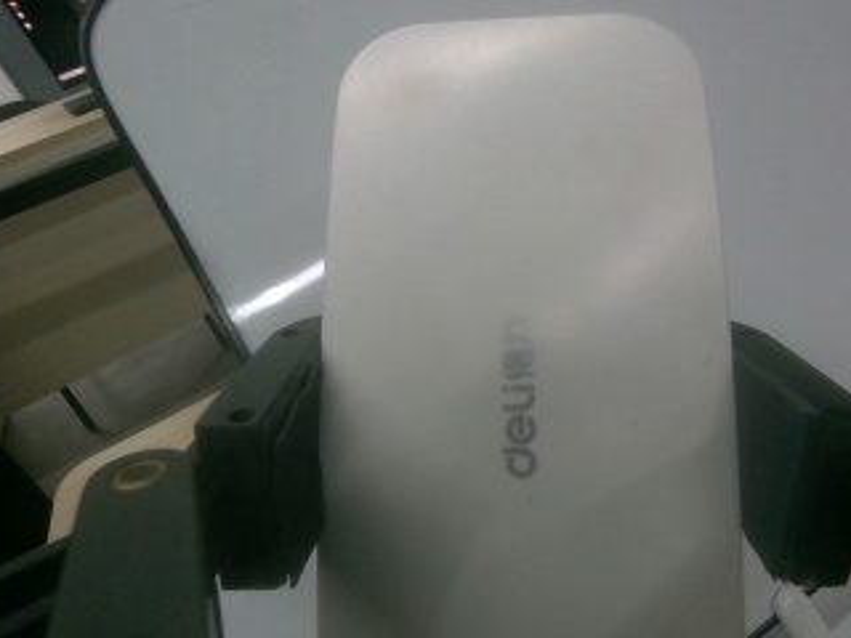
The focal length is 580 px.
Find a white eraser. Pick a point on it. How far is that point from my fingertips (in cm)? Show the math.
Where the fingertips would meet: at (506, 357), depth ≈ 11.4 cm
White eraser: at (530, 418), depth ≈ 8.5 cm
Ahead = object depth - fingertip depth = 8.5 - 11.4 = -2.9 cm
Right of the fingertips ≈ 0.1 cm
Down from the fingertips ≈ 0.7 cm
Distance = sqrt(ahead^2 + right^2 + down^2) = sqrt((-2.9)^2 + 0.1^2 + 0.7^2) = 3.0 cm
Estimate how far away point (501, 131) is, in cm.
9.3
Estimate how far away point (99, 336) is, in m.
1.32
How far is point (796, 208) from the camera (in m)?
0.23
